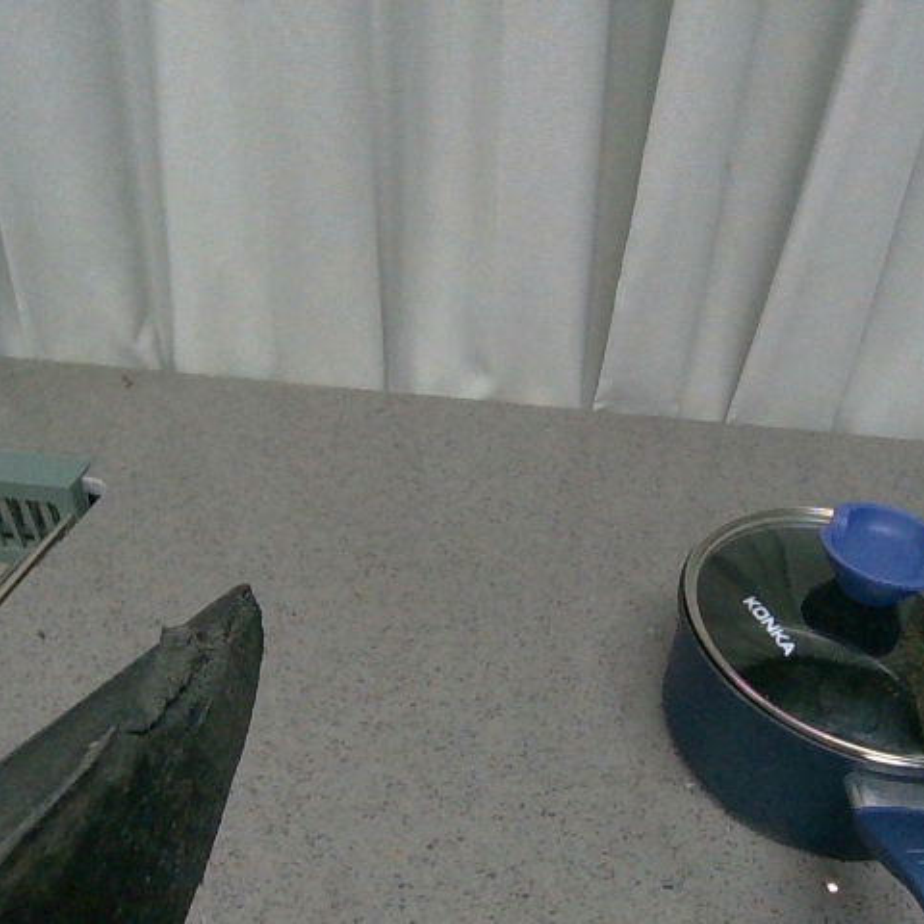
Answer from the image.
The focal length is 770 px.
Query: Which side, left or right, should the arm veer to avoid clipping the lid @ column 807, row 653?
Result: Left.
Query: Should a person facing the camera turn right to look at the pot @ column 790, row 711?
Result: No.
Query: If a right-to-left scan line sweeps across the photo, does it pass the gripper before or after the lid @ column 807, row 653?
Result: After.
